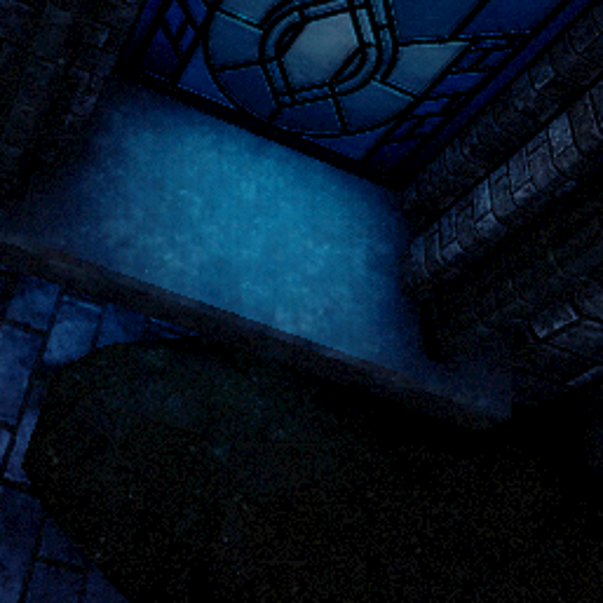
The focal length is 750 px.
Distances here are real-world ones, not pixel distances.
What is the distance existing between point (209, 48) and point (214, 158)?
446 mm

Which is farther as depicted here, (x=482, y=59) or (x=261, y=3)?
(x=482, y=59)

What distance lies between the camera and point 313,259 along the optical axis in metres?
2.95

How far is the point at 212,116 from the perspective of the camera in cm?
294

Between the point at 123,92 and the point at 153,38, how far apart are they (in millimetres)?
275

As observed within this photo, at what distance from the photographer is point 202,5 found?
2.47m

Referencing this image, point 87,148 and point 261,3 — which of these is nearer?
point 261,3

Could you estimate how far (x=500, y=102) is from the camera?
2.75 m

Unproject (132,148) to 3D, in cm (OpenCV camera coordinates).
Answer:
(-63, -57, 272)

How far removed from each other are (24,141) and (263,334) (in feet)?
3.62

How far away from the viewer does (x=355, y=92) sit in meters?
2.78

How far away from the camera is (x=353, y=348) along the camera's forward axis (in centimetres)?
291

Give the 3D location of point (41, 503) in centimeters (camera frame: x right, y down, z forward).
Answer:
(-91, 67, 274)

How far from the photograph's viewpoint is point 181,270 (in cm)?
267

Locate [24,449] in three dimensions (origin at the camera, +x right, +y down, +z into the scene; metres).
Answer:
(-0.99, 0.50, 2.78)

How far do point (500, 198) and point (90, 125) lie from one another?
1.49 m

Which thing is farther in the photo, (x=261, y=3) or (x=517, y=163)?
(x=517, y=163)

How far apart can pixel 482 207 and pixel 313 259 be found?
655 mm

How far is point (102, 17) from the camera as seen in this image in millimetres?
1983

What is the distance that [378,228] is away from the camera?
3150 mm

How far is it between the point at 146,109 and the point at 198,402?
1151 millimetres
